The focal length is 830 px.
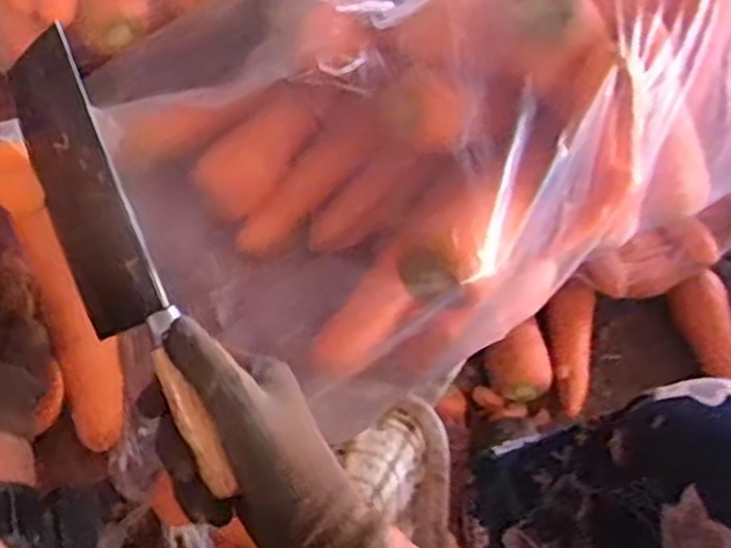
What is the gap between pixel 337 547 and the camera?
412 millimetres

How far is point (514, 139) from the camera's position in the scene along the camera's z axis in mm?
515

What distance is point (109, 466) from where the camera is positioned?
51.5 cm

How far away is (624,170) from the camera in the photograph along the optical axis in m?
0.565

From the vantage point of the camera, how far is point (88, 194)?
1.459 ft

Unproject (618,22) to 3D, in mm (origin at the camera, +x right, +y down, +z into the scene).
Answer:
(141, -150, 529)

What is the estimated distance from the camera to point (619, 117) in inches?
20.82

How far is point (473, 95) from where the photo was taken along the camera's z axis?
51.8cm

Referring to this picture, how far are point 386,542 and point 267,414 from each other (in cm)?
8.2

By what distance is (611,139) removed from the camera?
0.537m

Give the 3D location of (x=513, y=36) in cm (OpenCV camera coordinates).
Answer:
(8.4, -14.7, 53.5)

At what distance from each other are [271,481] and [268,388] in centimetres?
4.5

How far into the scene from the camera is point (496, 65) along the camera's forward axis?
0.528 meters

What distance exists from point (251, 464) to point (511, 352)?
57.8cm

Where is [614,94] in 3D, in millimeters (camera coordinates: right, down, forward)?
(135, -105, 518)

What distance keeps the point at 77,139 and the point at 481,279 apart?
0.812 ft
